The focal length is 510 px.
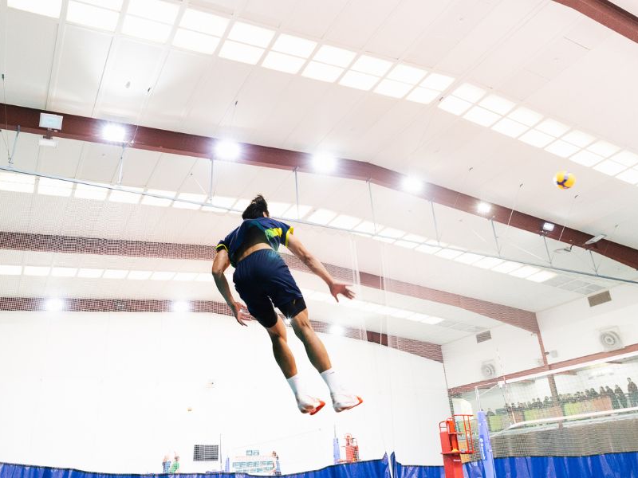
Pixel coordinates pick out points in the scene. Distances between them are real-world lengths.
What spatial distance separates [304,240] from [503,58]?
5.40 m

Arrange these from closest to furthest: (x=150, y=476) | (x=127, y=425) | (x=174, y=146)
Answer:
(x=150, y=476), (x=174, y=146), (x=127, y=425)

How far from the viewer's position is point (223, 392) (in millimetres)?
13640

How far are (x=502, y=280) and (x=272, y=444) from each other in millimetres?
7495

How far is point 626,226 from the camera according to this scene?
12603mm

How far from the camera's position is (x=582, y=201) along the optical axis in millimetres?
11526

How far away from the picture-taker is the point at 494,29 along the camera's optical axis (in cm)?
735

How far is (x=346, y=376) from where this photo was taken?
1028 cm

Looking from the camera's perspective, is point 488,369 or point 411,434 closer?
point 411,434

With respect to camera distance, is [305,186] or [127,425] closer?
[305,186]

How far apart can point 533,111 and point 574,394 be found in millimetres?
6169

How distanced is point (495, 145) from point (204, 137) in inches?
209

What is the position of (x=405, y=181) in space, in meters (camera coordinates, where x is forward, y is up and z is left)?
(10.39, 1.16, -1.72)

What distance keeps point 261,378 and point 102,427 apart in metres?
4.23

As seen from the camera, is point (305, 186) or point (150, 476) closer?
point (150, 476)

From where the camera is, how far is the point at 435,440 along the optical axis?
34.3 feet

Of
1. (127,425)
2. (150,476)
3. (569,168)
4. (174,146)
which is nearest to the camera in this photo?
(150,476)

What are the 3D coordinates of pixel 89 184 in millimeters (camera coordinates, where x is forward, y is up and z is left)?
(7163, 779, 3272)

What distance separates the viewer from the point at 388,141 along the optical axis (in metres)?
9.63

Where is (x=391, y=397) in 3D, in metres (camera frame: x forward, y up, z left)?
(7.87, -2.40, -1.09)

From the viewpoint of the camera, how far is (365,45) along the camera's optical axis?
7.41 m

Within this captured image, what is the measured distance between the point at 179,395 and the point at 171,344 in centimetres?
129

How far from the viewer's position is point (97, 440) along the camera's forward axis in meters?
12.1
